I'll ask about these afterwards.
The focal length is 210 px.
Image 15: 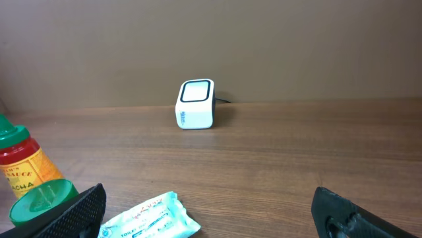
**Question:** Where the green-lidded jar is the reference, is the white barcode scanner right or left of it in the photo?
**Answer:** right

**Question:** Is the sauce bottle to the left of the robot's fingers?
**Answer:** yes

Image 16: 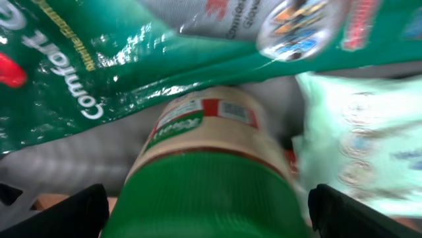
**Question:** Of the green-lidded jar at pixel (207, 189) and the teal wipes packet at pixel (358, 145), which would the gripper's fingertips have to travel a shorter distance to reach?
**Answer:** the green-lidded jar

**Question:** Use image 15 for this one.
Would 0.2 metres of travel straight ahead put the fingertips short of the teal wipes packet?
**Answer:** no

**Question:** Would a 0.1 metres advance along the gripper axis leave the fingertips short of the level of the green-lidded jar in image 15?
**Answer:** yes

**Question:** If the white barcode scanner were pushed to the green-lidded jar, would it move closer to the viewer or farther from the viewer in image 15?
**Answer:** closer

